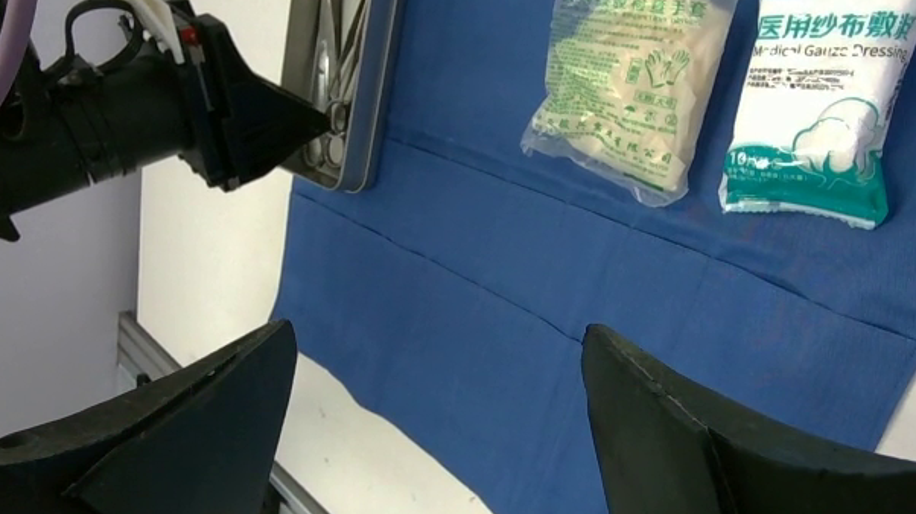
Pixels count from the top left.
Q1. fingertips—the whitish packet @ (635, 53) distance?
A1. roughly 6.8 in

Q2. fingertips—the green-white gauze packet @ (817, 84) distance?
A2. roughly 6.8 in

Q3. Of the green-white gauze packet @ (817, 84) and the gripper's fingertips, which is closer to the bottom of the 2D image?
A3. the gripper's fingertips

